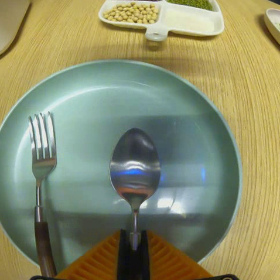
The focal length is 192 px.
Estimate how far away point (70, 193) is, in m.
0.155
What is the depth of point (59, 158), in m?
0.159
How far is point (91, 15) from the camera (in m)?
0.196
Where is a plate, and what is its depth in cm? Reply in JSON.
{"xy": [83, 89], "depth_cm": 15.9}
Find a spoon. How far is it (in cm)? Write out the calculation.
Position in the image: (135, 169)
Edges: (114, 188), (157, 188)
Size in the image = 157 - 114 = 43 px
True size ~ 3.2 cm
Distance = focal length * true size / size in the image = 192 * 3.2 / 43 = 14.3 cm
